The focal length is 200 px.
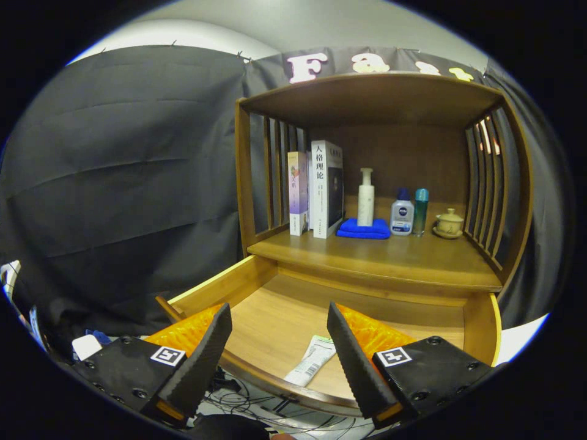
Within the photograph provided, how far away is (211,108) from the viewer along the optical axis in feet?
2.839

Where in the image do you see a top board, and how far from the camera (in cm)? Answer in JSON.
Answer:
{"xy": [372, 91], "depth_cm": 30.0}

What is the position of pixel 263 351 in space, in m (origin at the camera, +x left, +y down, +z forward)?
(0.045, 0.237, 0.249)

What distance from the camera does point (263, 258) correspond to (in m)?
0.444

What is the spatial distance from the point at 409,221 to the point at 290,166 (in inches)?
12.67

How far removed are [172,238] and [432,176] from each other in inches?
39.60

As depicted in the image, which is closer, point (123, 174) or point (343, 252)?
point (343, 252)

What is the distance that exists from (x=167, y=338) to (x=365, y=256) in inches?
13.78

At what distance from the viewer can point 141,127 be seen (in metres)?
0.588

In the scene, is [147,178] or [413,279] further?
[147,178]

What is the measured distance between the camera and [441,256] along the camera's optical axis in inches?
12.40

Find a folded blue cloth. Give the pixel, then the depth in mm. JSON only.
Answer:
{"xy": [362, 229], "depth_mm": 451}

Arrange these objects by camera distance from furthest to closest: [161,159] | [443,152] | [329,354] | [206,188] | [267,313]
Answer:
[206,188] → [161,159] → [443,152] → [267,313] → [329,354]

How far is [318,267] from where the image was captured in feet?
1.096

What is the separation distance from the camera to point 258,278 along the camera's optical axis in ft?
1.413

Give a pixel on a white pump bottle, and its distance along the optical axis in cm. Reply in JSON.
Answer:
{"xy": [365, 198], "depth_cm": 47.5}

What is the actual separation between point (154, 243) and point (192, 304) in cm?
60.1

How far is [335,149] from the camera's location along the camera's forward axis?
0.472 m

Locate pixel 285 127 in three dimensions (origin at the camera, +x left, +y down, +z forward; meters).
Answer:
(0.021, -0.300, 0.508)

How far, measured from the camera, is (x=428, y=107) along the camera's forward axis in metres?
0.311

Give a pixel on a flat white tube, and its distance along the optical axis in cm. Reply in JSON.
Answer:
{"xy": [312, 360], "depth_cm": 22.0}

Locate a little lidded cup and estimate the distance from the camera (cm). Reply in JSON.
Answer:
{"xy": [449, 223], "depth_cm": 38.1}

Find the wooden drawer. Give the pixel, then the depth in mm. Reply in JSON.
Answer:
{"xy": [231, 284], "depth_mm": 358}
